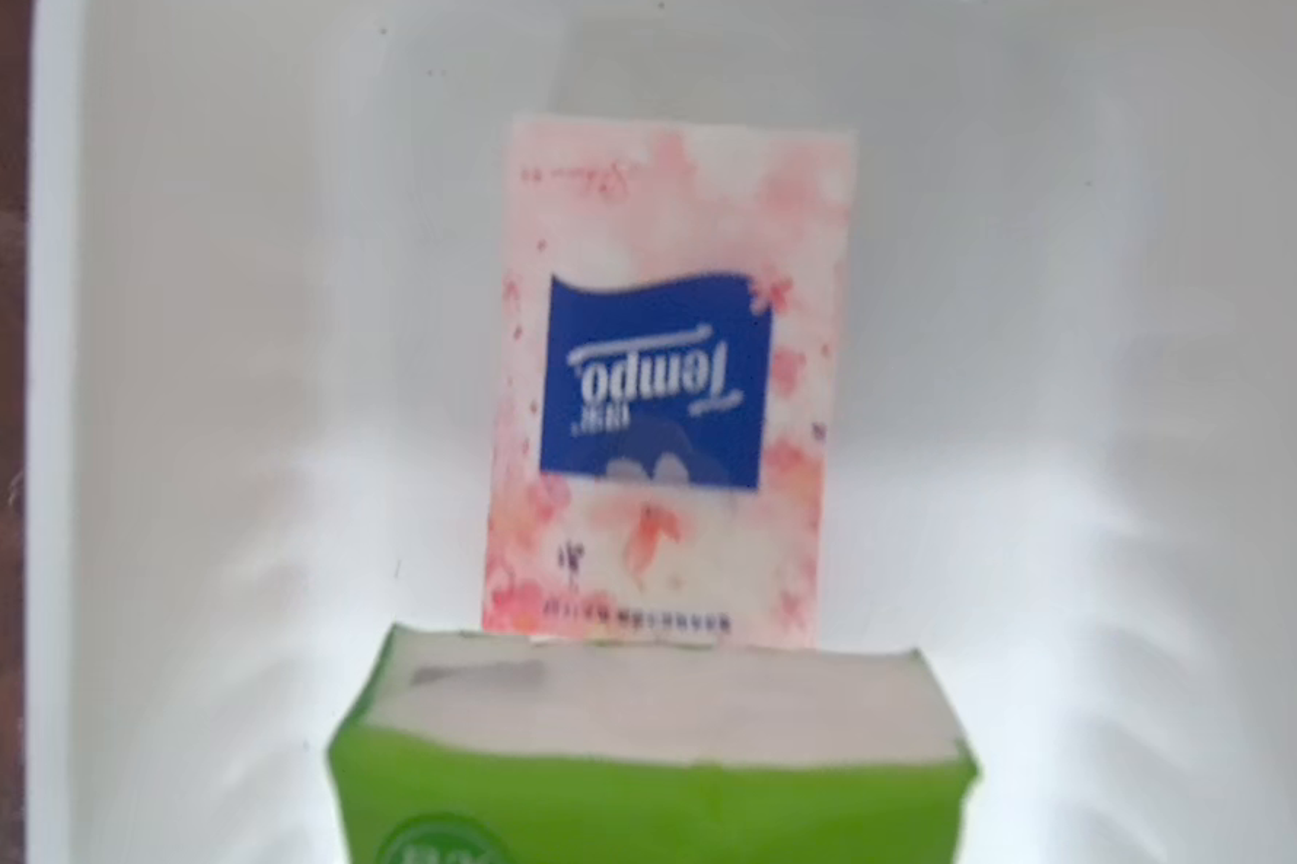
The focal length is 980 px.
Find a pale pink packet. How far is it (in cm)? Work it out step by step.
Position in the image: (671, 232)
Opposite edges: (500, 373), (830, 391)
Apparent span = √((830 - 500)² + (391 - 373)²) = 330 px
Actual span ≈ 4.9 cm
Distance from the camera = focal length × actual span / apparent span = 980 × 4.9 / 330 = 14.6 cm
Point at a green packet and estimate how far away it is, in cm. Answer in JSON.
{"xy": [652, 839], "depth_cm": 7.2}
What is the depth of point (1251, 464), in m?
0.14
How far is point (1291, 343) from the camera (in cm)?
13.4
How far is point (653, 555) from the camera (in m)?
0.15
